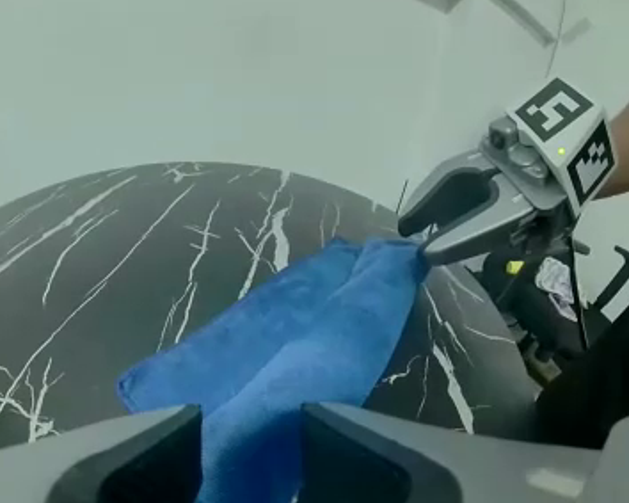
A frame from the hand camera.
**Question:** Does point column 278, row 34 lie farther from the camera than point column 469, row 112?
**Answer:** No

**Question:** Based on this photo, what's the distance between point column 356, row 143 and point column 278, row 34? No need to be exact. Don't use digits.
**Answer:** Twenty inches

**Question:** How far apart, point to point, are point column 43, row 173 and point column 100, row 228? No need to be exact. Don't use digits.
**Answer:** Twenty-nine inches

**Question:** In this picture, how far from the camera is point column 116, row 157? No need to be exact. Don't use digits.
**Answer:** Twenty-eight inches

